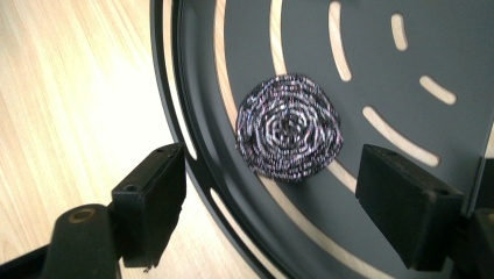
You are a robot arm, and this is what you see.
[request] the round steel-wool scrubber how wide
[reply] 0.054 meters
